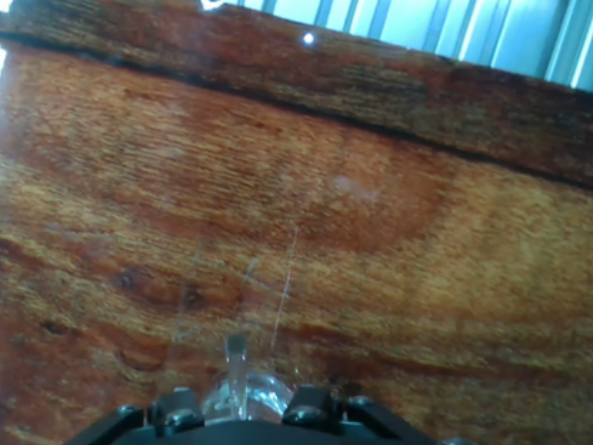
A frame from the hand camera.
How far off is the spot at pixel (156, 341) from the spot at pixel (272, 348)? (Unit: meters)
Roughly 0.088 meters.

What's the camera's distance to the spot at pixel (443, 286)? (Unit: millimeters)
That's 470 millimeters.

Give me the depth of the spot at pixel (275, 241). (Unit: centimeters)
It's 47.3 centimeters away.

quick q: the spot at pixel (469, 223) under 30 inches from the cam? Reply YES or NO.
YES.

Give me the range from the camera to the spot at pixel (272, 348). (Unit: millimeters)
Roughly 481 millimeters from the viewpoint.

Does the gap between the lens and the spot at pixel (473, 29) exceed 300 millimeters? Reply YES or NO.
YES.

